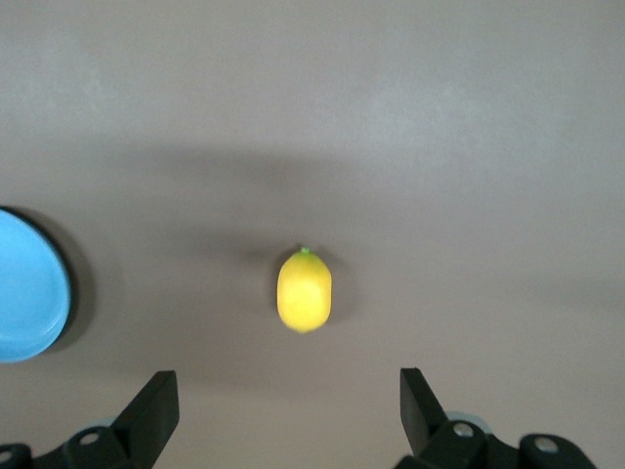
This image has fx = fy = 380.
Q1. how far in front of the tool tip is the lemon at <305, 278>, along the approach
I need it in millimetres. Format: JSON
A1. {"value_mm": 226}

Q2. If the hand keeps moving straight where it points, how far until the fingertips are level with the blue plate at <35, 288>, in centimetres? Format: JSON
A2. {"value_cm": 30.0}

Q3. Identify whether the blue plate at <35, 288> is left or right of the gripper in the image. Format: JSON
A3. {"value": "left"}

